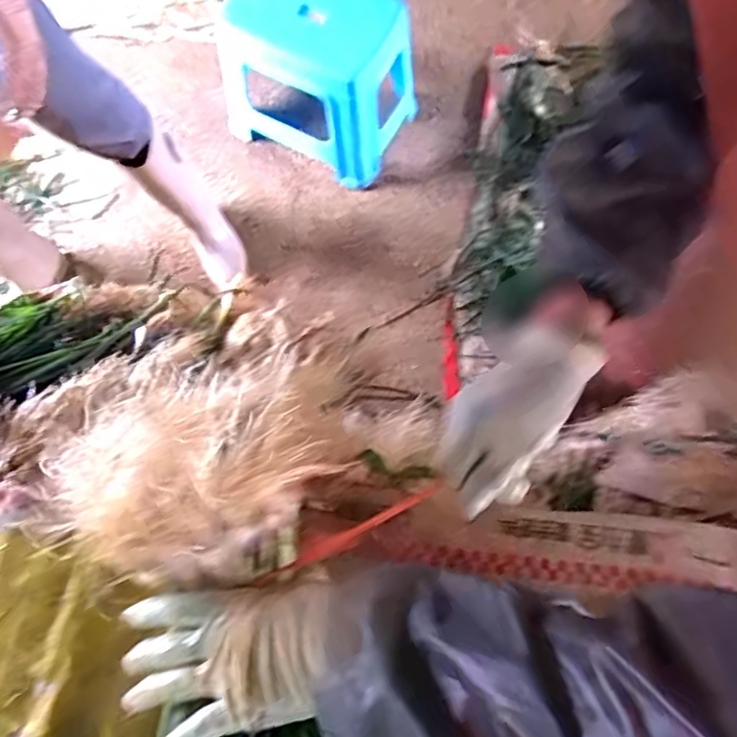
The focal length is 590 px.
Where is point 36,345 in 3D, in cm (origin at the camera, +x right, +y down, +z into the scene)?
(-32.6, -2.1, 60.0)

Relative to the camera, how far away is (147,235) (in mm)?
1310

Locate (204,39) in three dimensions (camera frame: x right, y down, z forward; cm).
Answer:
(-38.8, -78.3, 146.3)

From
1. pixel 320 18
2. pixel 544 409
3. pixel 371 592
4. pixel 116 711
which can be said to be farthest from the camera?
pixel 320 18

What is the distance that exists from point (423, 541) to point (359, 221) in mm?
1012

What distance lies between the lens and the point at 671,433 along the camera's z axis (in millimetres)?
505

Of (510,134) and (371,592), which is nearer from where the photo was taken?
(371,592)

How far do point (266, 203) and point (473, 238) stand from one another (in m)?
0.463

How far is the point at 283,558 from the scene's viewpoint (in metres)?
0.403

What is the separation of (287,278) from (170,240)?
271 millimetres

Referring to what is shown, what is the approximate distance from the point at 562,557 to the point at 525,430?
11.8 centimetres

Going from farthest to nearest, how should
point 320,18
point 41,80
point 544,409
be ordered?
point 320,18 > point 41,80 > point 544,409

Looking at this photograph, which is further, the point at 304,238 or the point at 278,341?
the point at 304,238

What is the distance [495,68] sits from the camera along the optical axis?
1478mm

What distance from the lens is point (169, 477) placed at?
34.9 cm

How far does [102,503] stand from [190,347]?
274 mm

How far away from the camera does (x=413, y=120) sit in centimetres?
139.1

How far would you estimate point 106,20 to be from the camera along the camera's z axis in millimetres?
1495

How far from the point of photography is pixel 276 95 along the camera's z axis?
140.4 cm

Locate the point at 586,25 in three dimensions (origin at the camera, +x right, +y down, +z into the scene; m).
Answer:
(0.585, -0.915, 1.593)

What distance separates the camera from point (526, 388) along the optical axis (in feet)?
1.183

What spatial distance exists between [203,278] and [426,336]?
488 millimetres

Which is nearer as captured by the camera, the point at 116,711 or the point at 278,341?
the point at 116,711
